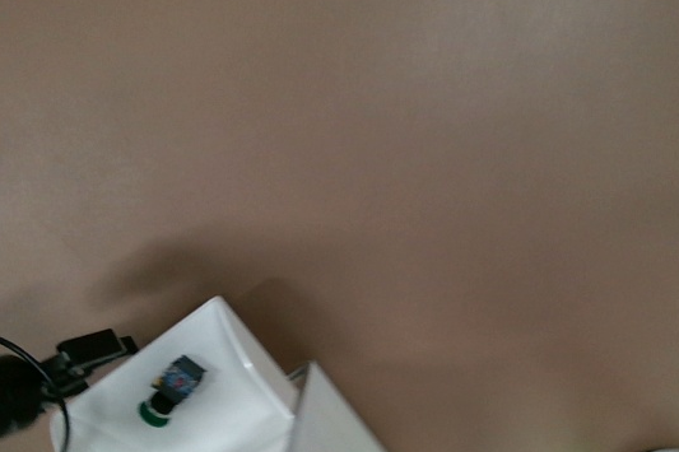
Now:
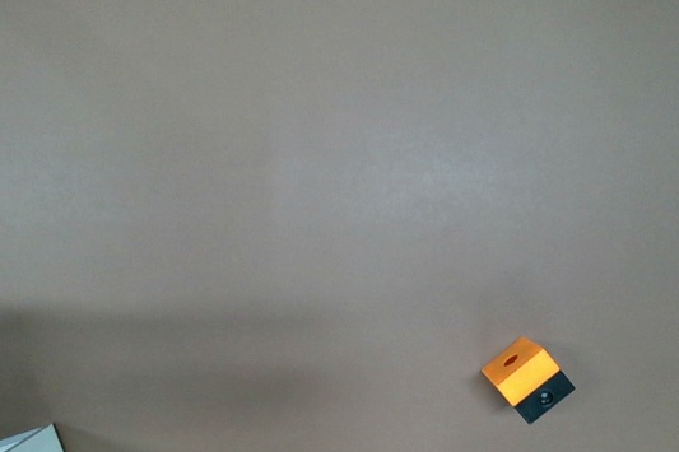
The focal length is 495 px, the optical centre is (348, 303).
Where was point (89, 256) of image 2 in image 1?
[299, 170]
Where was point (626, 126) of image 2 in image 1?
out of view
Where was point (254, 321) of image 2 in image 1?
[500, 187]
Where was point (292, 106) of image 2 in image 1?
out of view
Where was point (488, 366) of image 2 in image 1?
out of view
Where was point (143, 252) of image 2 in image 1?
[357, 147]
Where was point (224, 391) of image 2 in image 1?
[482, 275]
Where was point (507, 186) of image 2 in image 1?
out of view
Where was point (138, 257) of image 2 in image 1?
[353, 154]
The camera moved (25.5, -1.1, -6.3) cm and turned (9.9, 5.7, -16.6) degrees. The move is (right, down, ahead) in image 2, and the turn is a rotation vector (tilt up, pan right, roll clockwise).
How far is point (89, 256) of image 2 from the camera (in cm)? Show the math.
Match in image 1: (299, 170)
Lens distortion: small
Corrected for the turn = (299, 170) rotated by (-9.9, -5.7, 16.6) degrees = (279, 241)
Disparity in x = 279 - 89 = 190 px
Pixels from centre = 279 - 348 = -69 px
Depth = (focal length · move right - pixels from centre · move ahead) / disparity = (495 · 25.5 - (-69) · (-6.3)) / 190 = (12622.5 - 434.7) / 190 = 12187.8 / 190 = 64.1 cm
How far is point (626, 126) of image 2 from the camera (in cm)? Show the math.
Match in image 1: out of view, so can't triangulate
Depth by eye ≈ 60.4 cm
